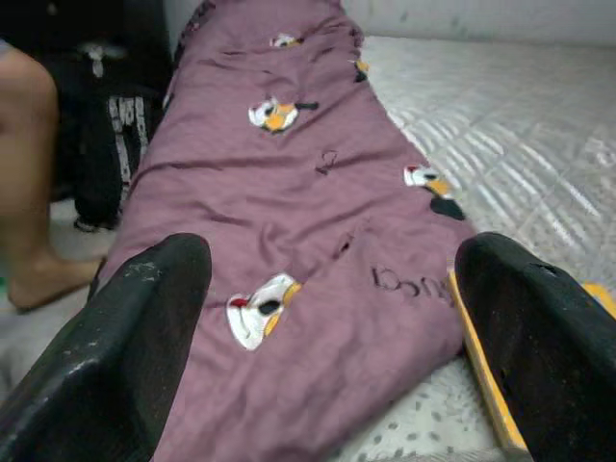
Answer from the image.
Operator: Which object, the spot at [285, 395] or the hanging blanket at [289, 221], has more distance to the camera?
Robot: It's the hanging blanket at [289, 221].
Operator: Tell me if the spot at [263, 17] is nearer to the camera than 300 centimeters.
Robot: yes
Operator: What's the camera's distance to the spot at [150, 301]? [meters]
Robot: About 0.066 meters.
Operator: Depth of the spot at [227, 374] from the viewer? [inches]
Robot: Roughly 11.4 inches.
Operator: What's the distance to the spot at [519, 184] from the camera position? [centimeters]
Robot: 60.9 centimeters, roughly.
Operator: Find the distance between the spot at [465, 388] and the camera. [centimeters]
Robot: Roughly 33.4 centimeters.
